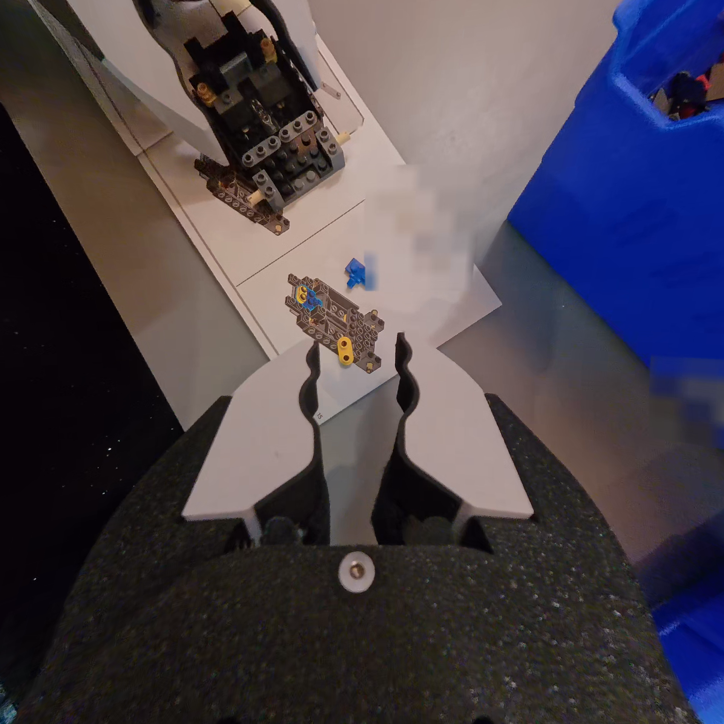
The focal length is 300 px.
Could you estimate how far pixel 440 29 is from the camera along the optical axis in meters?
0.174

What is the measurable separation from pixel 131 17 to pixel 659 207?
0.207m

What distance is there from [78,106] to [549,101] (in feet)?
0.905

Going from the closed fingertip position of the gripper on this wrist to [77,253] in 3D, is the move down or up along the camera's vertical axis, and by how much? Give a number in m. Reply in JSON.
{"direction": "up", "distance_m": 0.056}

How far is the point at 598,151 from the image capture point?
10.0 centimetres

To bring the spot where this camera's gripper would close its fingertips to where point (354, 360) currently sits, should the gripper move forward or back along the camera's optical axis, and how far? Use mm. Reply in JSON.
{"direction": "forward", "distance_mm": 31}

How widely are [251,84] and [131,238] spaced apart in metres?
0.110

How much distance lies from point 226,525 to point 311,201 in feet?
0.558

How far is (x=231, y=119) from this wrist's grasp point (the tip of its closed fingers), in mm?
145

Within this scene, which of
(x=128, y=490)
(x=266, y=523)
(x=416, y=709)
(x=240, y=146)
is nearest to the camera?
(x=416, y=709)

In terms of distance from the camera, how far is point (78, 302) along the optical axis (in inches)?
7.19

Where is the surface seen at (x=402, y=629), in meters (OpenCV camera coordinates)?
(0.006, 0.038, 0.044)

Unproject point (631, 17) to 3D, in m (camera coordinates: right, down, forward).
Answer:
(0.064, -0.082, 0.072)

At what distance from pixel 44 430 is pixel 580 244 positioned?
1.001ft

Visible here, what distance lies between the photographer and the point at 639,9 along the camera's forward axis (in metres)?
0.072

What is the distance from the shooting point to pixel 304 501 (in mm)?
73

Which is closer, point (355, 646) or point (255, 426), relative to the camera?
point (355, 646)

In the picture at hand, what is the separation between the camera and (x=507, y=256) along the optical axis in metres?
0.174

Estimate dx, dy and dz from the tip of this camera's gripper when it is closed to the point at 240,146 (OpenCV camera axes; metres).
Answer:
(-0.068, -0.113, 0.029)

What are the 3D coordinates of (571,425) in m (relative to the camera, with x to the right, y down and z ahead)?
(0.119, 0.036, 0.172)

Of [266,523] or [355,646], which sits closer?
[355,646]

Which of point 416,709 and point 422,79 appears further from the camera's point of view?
point 422,79

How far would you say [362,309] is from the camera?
17.5 centimetres

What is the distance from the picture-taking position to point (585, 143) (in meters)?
0.102

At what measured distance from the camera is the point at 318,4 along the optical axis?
0.579 ft

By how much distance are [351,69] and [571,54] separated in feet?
0.409

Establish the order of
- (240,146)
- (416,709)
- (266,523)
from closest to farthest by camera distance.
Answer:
(416,709)
(266,523)
(240,146)
